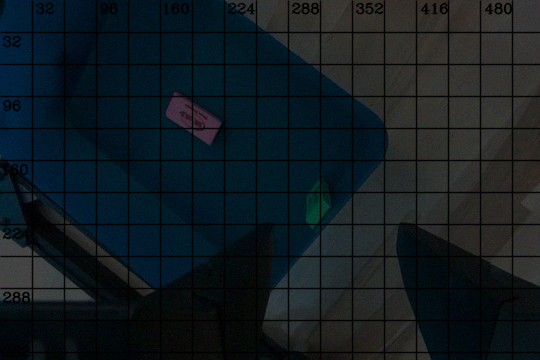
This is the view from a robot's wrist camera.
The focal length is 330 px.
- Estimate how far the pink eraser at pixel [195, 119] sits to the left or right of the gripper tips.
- 10.4 centimeters to the left
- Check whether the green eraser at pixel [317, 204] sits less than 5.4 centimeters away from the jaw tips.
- no
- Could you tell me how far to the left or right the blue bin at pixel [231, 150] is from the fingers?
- 7.7 centimeters to the left
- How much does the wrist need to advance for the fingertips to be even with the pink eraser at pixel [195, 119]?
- 16.2 centimeters
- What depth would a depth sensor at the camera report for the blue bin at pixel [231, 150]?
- 26.6 centimeters
